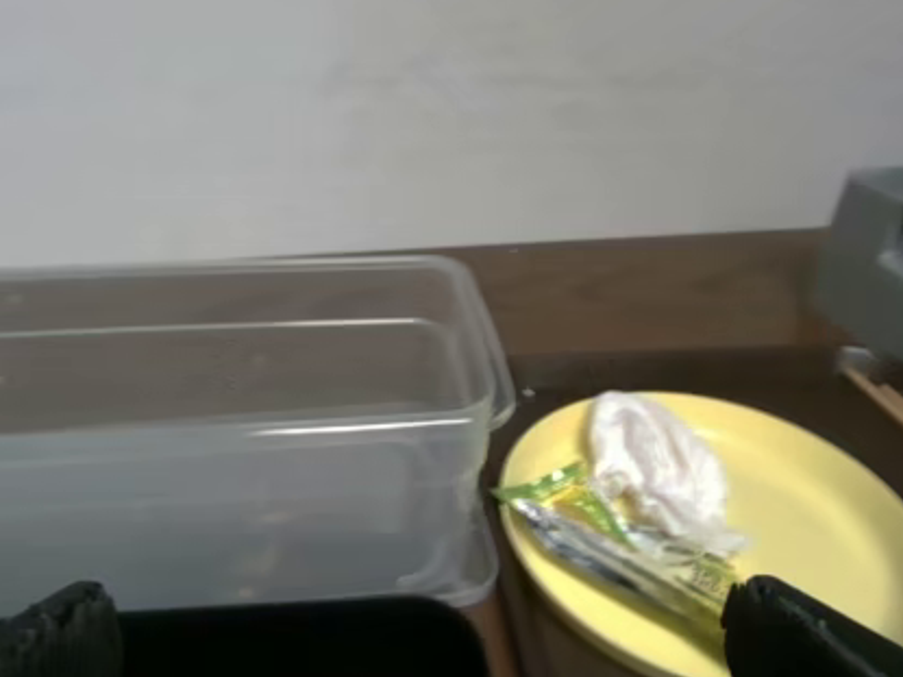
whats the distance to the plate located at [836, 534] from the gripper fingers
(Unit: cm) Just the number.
30.8
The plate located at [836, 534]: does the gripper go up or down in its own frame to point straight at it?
down
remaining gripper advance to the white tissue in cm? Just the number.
21.1
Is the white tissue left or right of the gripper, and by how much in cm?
right by 11.4
